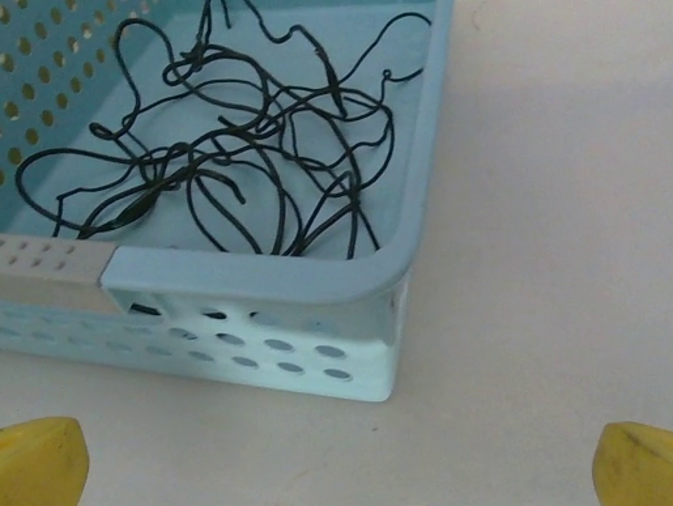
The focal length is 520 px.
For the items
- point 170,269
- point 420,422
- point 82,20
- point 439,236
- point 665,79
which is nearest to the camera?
point 170,269

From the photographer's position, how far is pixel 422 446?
0.157 m

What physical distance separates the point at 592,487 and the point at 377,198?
0.131 metres

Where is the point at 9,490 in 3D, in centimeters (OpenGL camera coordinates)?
(-4.8, -3.5, -7.4)

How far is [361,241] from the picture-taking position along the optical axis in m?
0.208

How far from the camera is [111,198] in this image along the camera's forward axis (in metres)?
0.236

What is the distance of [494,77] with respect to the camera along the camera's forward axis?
10.85 inches

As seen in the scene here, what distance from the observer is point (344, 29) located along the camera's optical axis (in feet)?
1.046

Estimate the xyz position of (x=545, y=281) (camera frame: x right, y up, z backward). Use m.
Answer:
(0.077, -0.011, -0.189)

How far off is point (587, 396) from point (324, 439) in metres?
0.084

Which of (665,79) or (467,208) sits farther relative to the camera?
(665,79)

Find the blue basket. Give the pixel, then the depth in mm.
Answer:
(309,277), 100 mm

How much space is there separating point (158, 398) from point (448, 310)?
10.8 centimetres

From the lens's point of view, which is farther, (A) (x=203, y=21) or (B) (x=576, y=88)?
(A) (x=203, y=21)

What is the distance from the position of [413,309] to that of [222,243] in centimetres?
8.5

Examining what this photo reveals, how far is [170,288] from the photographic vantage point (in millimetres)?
104

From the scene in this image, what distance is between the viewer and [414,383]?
17.1 cm

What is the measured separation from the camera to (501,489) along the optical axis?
146 millimetres
